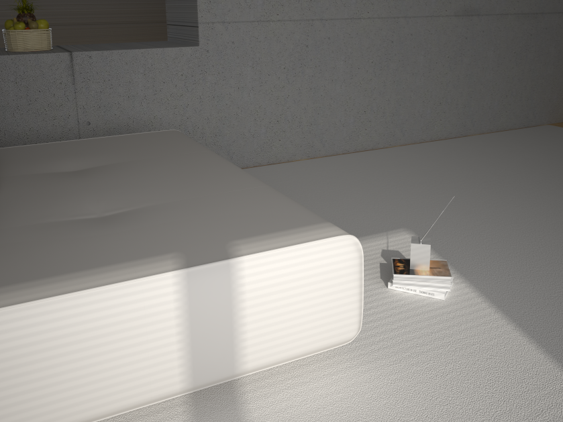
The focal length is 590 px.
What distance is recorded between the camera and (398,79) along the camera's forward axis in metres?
5.35

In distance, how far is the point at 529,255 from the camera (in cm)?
318

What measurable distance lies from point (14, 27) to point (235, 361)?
128 inches

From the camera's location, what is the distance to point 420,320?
2.58 meters

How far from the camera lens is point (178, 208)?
2409 millimetres

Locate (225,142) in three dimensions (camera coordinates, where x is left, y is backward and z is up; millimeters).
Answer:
(451, -4775, 555)

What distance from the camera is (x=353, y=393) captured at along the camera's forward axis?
83.8 inches

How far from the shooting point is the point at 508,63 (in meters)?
5.90

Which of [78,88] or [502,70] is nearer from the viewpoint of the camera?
[78,88]

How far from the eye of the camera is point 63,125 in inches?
164

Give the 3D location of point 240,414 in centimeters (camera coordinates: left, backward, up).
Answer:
(14, -203, -67)

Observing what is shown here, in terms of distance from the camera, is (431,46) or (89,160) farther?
(431,46)

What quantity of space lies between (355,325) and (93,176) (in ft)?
4.85

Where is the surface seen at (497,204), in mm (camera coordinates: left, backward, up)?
(-1441, -3965, 47)

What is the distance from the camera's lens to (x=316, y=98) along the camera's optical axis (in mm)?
5028

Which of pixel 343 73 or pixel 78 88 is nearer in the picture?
pixel 78 88

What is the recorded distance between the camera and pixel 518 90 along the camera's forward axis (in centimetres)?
607

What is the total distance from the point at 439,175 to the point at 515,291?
1.93 meters

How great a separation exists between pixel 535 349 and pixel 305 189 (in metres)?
2.25

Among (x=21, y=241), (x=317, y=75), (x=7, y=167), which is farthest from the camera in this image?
(x=317, y=75)

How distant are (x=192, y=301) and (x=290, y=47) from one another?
3.33 m

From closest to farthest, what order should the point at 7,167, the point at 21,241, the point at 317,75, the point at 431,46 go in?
1. the point at 21,241
2. the point at 7,167
3. the point at 317,75
4. the point at 431,46

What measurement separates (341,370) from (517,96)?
4784 millimetres
